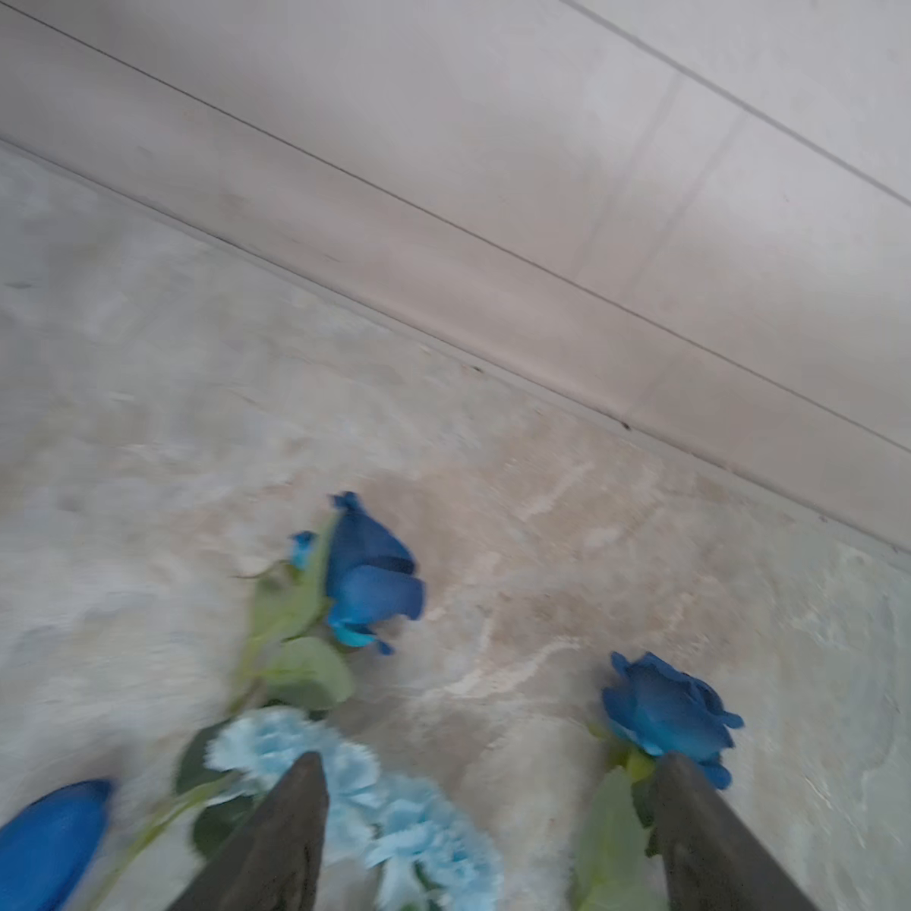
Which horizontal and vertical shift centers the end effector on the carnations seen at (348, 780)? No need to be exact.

6 cm to the left, 11 cm down

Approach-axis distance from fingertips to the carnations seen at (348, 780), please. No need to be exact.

7 cm

